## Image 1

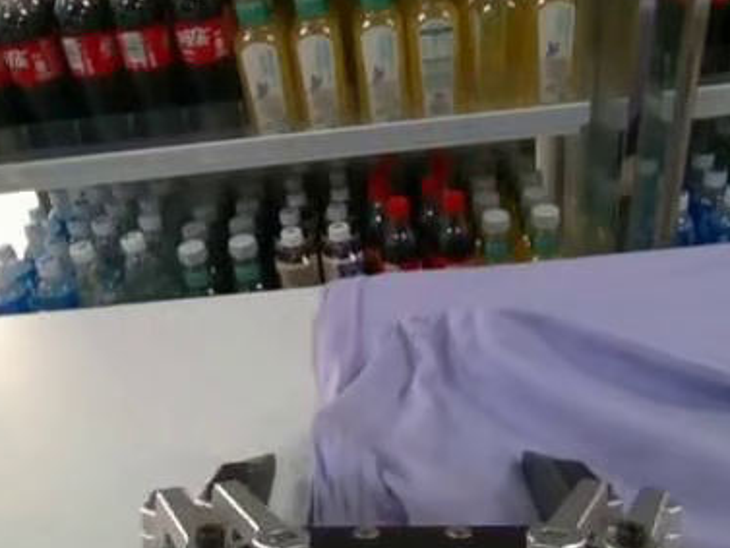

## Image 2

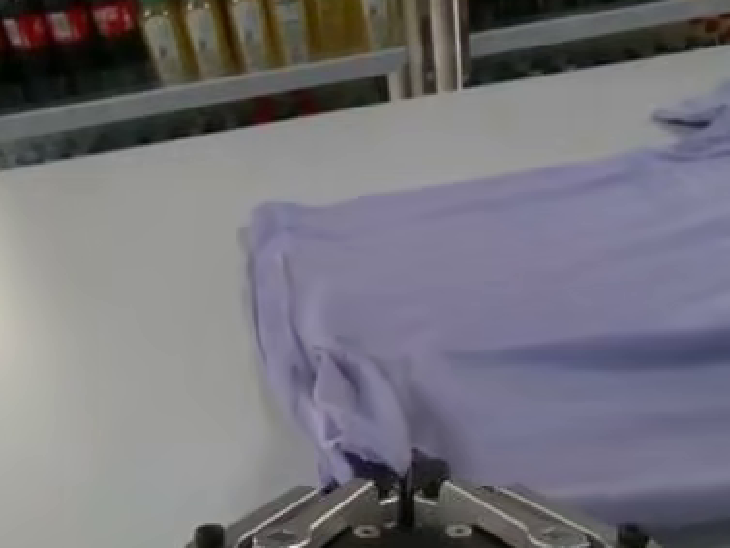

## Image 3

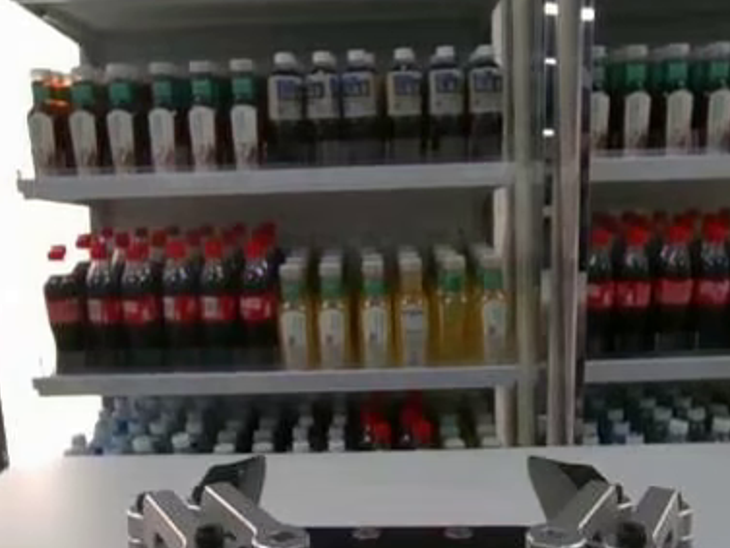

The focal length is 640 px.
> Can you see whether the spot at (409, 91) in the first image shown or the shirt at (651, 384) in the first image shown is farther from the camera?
spot at (409, 91) in the first image shown
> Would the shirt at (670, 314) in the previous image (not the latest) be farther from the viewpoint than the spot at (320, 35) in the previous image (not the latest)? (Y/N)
N
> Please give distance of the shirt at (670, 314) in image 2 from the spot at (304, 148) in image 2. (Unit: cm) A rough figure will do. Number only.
35
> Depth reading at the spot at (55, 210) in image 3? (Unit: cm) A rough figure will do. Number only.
167
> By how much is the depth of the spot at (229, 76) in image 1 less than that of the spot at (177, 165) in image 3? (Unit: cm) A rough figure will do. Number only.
34
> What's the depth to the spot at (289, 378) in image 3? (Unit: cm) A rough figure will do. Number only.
114
